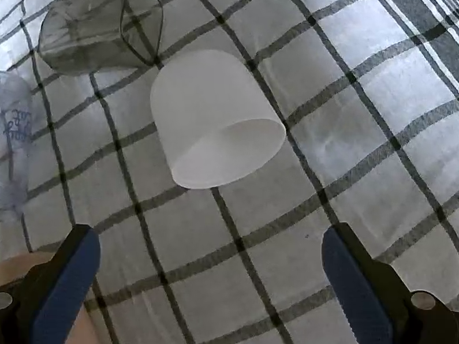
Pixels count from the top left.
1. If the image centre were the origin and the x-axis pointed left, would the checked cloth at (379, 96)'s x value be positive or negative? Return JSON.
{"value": "negative"}
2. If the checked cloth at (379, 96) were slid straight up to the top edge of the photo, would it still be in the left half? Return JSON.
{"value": "no"}
